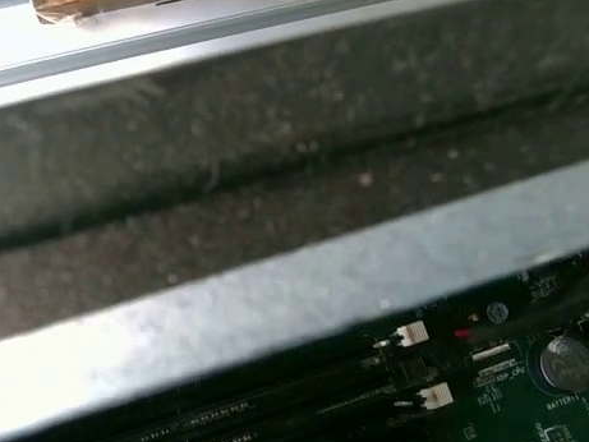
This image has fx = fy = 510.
### Which one is farther, camera-wise: the grey case wall at (x=239, y=308) or the coin battery at (x=564, y=363)?
coin battery

### How much distance separates the camera from the surface at (x=237, y=40)? In centimeters, please. Number only.
23.1

### Distance, the coin battery at (x=564, y=363) to the grey case wall at (x=239, y=308)? In centimeters, please. Number only.
18.6

